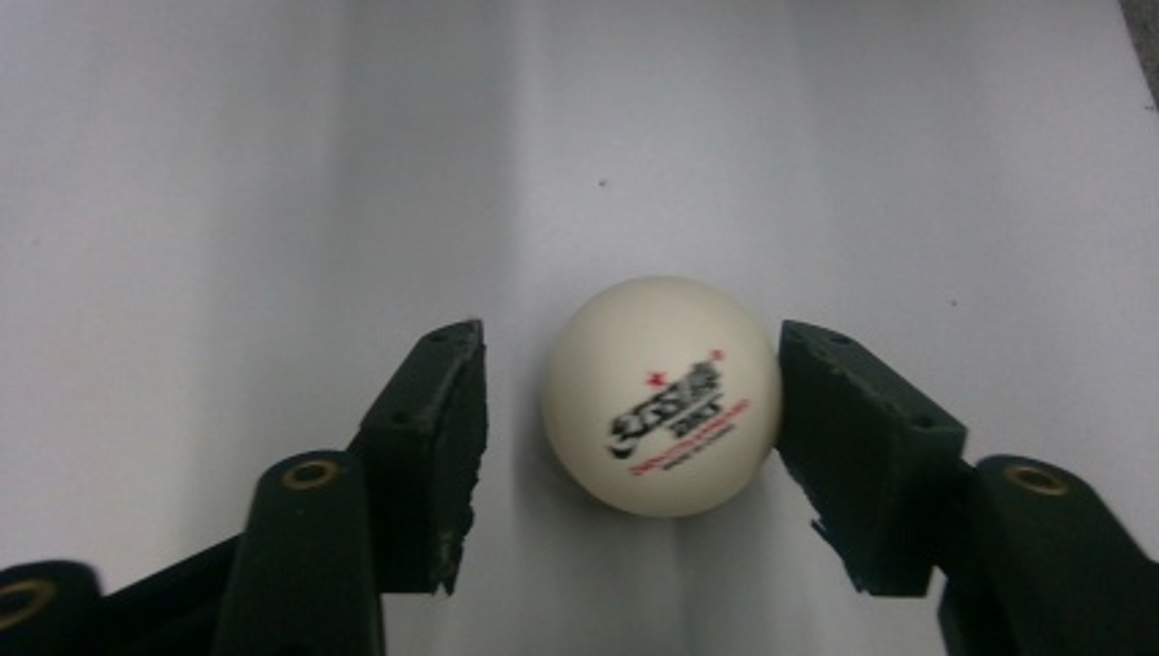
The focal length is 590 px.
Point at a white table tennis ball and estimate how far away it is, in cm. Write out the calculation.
Position in the image: (662, 389)
Edges: (547, 374), (777, 420)
Apparent size = √((777 - 547)² + (420 - 374)²) = 235 px
True size ≈ 3.3 cm
Distance = focal length · true size / apparent size = 590 · 3.3 / 235 = 8.3 cm
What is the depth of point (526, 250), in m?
0.13
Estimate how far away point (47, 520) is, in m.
0.12
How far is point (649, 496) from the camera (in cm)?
9.4
